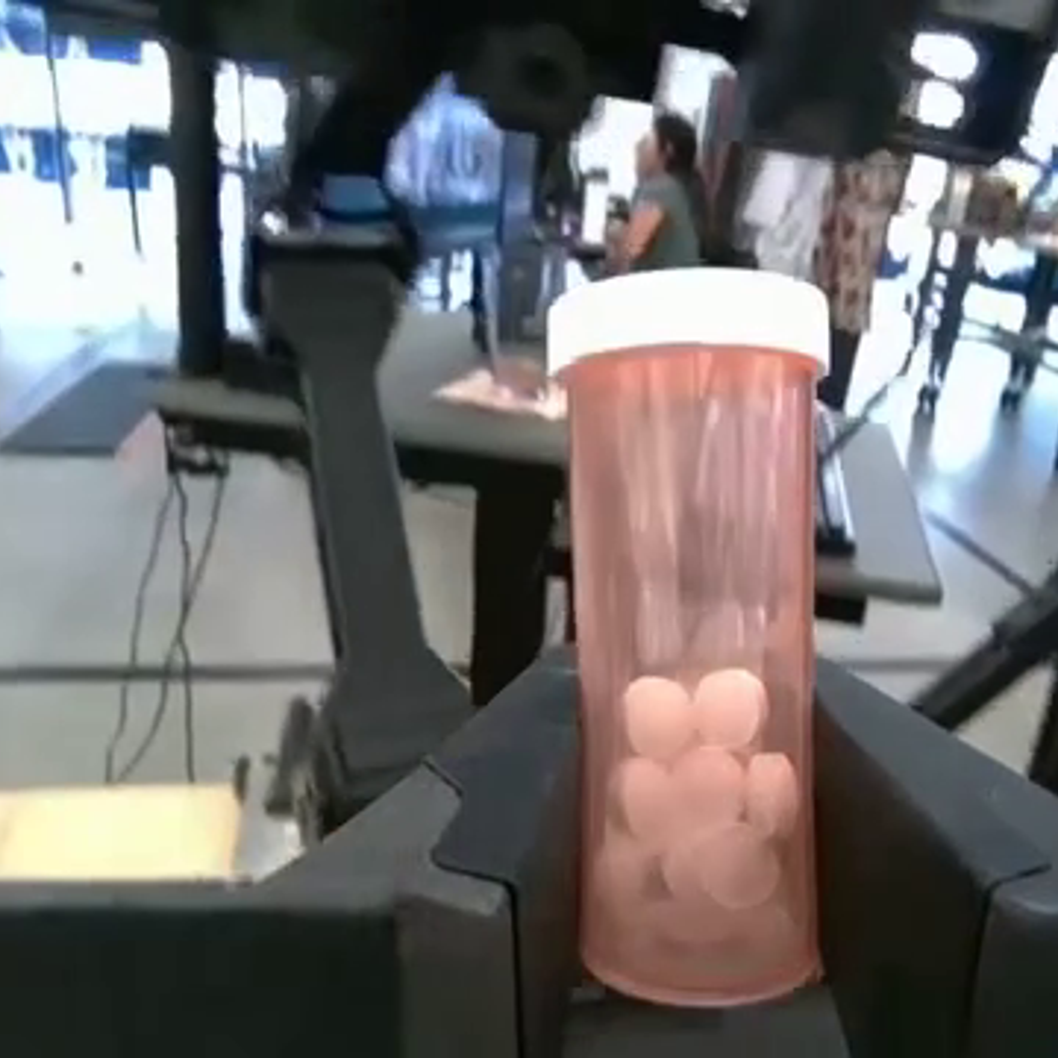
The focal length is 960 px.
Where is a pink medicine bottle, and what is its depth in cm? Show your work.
Location: (689, 351)
Endpoints: (580, 637), (812, 637)
Size in pixels = 812 − 580 = 232 px
Physical size ≈ 2.2 cm
Depth = focal length × physical size ÷ size in pixels = 960 × 2.2 ÷ 232 = 9.1 cm
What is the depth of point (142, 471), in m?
3.360
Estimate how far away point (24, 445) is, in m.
3.462
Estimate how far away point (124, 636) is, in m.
2.380
